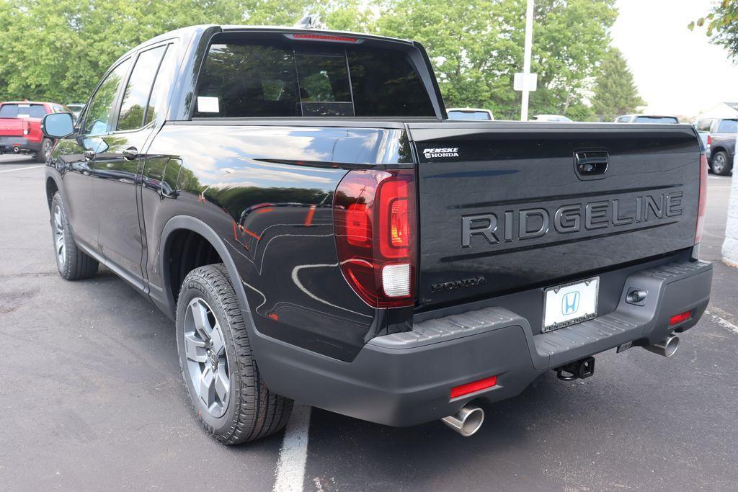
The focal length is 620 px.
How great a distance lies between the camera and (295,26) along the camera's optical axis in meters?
3.89

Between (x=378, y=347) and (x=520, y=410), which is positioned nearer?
(x=378, y=347)

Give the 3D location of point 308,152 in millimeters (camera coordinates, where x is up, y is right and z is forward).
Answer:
(341, -222, 2268)

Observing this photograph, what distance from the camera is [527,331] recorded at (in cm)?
228

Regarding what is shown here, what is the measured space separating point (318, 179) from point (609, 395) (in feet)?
7.45

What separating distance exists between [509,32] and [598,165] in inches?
1383

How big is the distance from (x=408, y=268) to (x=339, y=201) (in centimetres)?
32

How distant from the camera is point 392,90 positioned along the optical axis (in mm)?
4078

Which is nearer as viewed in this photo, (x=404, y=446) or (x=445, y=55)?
(x=404, y=446)

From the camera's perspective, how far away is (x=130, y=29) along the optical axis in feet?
109

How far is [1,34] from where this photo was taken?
34344mm

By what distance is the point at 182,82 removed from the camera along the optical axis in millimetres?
3371

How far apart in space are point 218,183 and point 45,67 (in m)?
37.3

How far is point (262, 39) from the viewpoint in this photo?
3627mm

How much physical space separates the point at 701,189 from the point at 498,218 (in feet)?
4.81

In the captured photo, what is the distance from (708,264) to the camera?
316cm

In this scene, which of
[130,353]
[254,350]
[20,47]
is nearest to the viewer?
[254,350]

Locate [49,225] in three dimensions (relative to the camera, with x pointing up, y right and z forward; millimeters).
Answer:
(293, -4476, 8727)

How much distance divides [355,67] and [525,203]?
2.00 metres

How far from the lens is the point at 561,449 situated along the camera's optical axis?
9.48 ft

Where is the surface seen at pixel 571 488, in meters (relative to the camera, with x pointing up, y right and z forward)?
(-1.00, 0.84, 2.57)

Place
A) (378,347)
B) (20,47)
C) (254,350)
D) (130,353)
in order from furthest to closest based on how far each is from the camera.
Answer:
1. (20,47)
2. (130,353)
3. (254,350)
4. (378,347)
